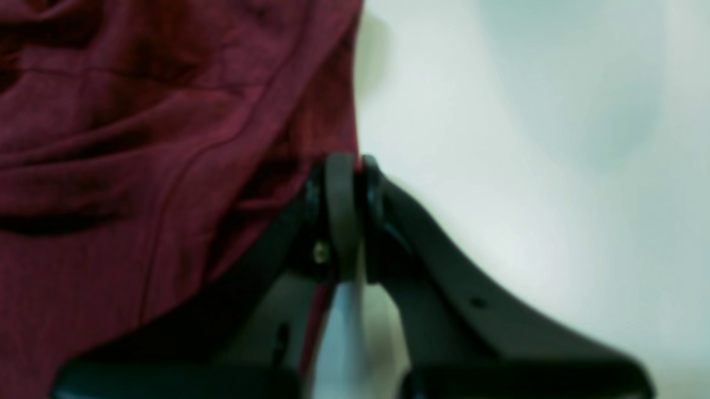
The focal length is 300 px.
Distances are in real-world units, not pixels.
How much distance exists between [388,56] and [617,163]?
0.341 ft

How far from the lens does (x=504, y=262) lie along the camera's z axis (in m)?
0.12

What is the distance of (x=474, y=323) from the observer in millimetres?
53

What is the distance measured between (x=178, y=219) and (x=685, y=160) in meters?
0.21

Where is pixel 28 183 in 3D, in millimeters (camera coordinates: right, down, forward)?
(-111, -6, 101)

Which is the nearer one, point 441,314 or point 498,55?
point 441,314

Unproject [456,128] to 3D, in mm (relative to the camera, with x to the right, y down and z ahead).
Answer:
(39, -28, 119)

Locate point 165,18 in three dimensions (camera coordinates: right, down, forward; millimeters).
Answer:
(-70, -67, 111)

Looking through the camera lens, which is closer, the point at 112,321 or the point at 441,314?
the point at 441,314

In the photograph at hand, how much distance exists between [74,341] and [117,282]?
2.5cm

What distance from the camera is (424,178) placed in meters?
0.12

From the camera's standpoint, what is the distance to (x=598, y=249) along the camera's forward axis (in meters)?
0.12

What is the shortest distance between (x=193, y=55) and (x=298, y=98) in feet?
0.14

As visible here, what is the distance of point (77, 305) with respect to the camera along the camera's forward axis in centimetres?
10.4

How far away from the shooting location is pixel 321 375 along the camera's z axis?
108mm

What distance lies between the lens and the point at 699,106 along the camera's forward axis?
0.13 meters

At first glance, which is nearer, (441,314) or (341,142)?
(441,314)

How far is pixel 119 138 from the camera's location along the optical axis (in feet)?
0.36

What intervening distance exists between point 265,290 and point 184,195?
0.06 metres

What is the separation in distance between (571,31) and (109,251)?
0.20 m

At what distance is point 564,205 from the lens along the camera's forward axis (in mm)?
121
